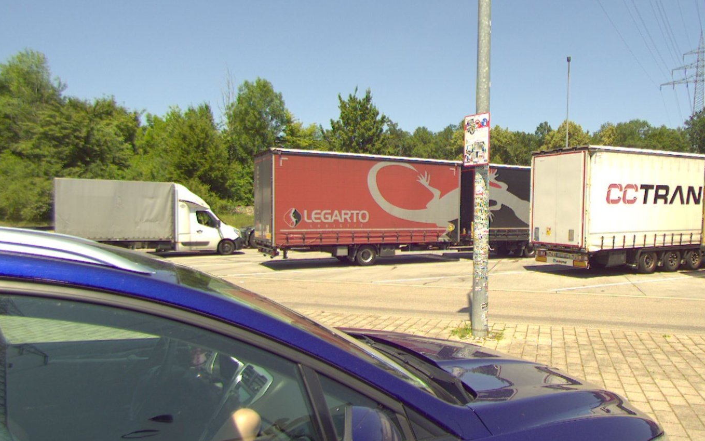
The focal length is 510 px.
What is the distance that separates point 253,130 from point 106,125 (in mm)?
10855

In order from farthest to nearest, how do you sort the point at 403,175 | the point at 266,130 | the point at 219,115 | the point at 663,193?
the point at 219,115 → the point at 266,130 → the point at 403,175 → the point at 663,193

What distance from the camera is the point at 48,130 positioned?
131 feet

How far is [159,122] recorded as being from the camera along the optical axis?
44.9 meters

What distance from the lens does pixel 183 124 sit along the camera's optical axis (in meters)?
39.5

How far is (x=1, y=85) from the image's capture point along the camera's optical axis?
157ft

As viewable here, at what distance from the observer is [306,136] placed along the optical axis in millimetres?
43726

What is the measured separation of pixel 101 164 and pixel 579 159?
3470cm

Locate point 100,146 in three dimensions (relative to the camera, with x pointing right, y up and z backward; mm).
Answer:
(-19166, 5469, -42321)

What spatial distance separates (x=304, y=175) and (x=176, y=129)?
24.1 metres

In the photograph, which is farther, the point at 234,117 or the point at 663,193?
the point at 234,117

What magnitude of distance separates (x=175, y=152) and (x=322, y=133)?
42.9ft

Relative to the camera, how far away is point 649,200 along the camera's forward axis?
16.3 metres

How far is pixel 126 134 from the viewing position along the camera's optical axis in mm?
48484

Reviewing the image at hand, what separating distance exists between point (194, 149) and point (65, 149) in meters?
8.87

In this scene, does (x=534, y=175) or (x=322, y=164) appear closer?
(x=534, y=175)

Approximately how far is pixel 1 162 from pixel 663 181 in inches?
1604

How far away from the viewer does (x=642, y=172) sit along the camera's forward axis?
16.1 meters

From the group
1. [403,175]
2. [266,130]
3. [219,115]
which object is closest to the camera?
[403,175]

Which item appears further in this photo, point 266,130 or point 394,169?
point 266,130

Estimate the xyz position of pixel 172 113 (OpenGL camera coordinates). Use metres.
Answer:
(-14.54, 8.37, -44.23)

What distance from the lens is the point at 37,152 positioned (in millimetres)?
39315

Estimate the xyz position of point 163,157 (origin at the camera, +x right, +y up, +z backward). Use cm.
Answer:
(-1384, 447, -4020)
